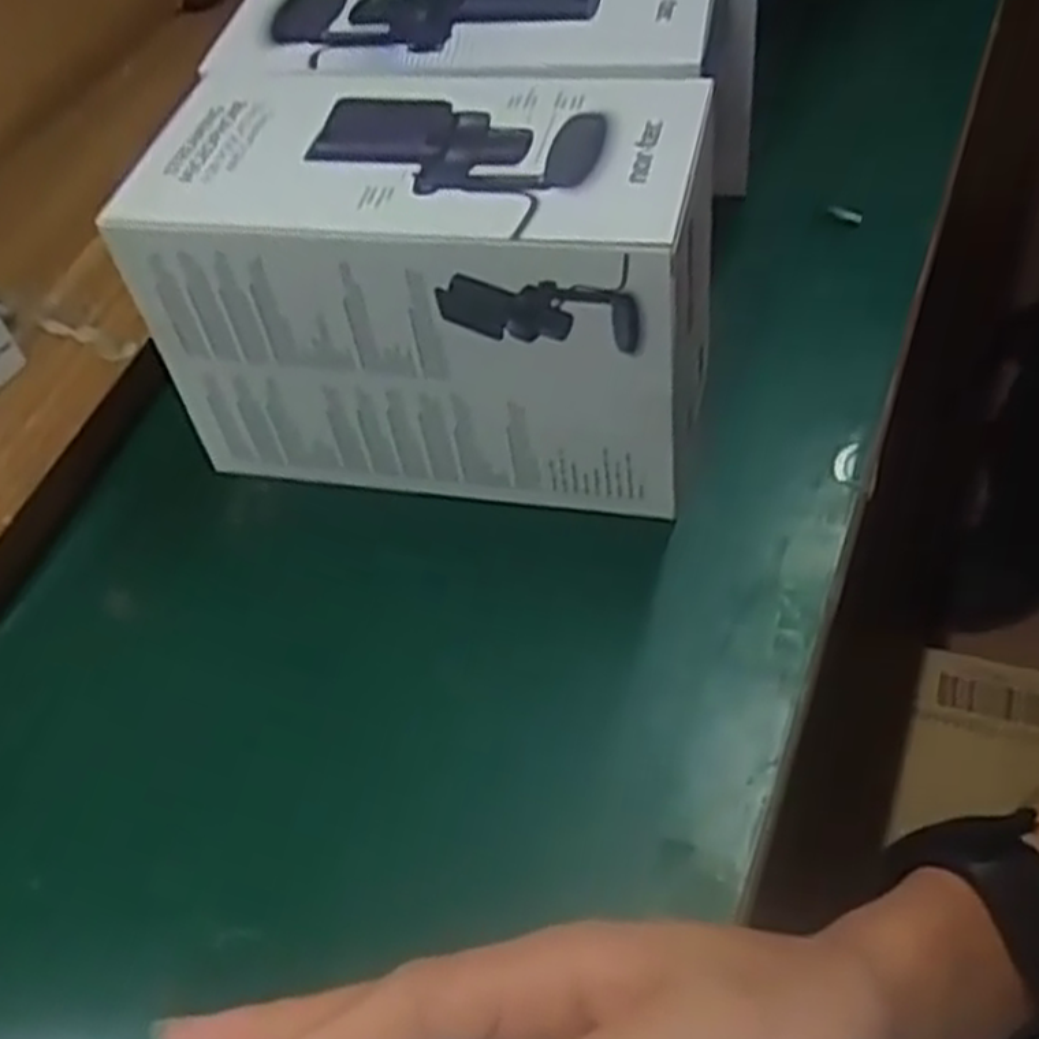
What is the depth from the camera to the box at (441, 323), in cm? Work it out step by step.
Edge pixels: (98, 226), (711, 226)
Real size across the line of sight ≈ 27.1 cm
Size in pixels = 711 − 98 = 613 px
Focal length ≈ 1090 px
Depth = focal length × real size ÷ size in pixels = 1090 × 27.1 ÷ 613 = 48.2 cm
